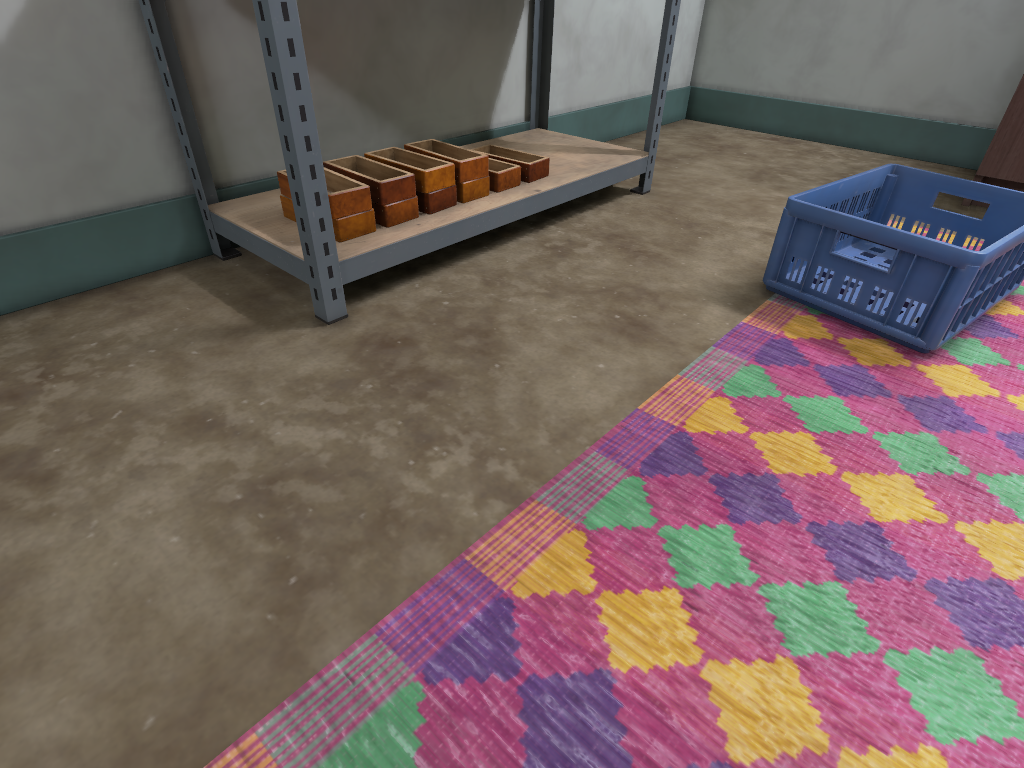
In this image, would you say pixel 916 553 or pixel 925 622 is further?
pixel 916 553

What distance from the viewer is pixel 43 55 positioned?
2.832 feet

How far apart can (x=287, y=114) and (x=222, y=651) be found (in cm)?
64.1

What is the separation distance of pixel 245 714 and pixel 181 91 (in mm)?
1005

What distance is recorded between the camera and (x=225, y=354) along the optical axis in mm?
866

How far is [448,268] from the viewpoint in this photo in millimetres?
1131

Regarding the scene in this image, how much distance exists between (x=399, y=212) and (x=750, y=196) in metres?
0.999

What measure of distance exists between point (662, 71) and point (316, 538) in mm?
1304

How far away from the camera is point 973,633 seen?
51.9cm

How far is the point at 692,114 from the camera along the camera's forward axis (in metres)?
2.315

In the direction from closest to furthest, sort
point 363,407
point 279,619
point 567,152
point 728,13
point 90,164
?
point 279,619, point 363,407, point 90,164, point 567,152, point 728,13

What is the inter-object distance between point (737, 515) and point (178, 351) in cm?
80.7

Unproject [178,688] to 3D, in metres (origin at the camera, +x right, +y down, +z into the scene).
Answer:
(-0.269, 0.246, 0.467)

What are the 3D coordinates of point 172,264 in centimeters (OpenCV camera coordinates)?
(-64.9, -22.8, 110.7)

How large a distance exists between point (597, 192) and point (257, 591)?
1.308 metres

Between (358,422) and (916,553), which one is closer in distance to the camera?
(916,553)

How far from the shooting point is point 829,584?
0.558 m

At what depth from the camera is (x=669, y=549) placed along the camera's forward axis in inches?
23.12

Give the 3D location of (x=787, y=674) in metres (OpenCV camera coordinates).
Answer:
(0.231, 0.243, 0.485)

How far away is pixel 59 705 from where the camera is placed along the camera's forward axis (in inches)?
17.90

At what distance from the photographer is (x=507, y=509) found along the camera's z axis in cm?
63.0

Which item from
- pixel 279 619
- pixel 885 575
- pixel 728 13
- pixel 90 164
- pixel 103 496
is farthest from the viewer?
pixel 728 13

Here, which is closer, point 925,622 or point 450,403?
point 925,622
